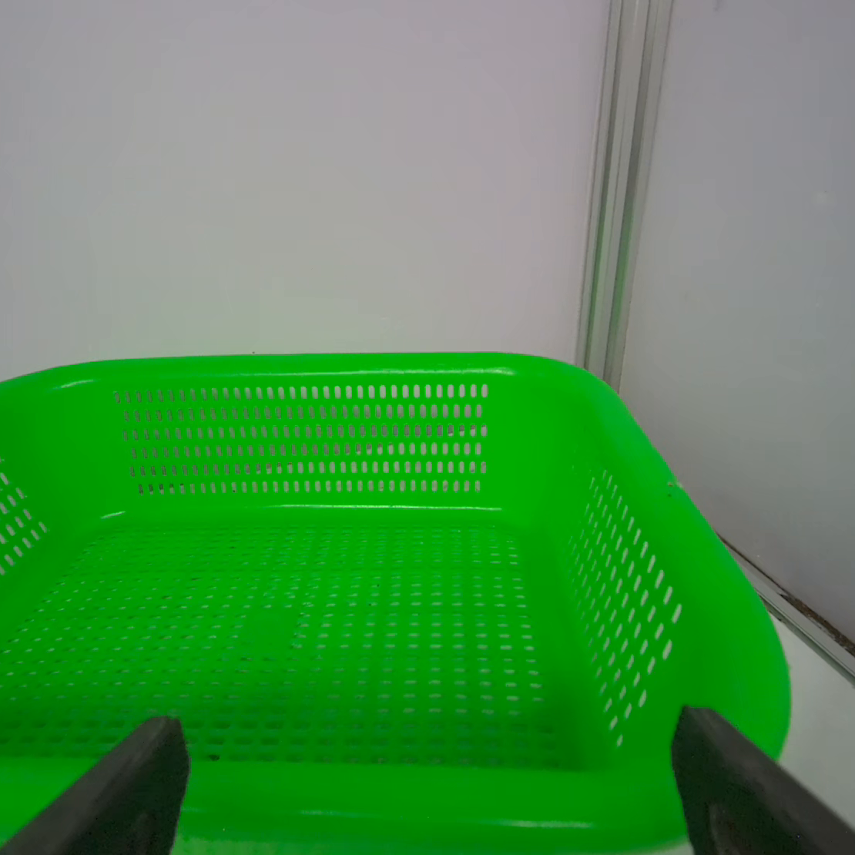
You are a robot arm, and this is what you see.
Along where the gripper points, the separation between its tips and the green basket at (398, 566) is 17.5cm.
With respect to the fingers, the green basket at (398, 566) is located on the left.
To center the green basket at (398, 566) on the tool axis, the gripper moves 1.1cm left and 10.8cm down.
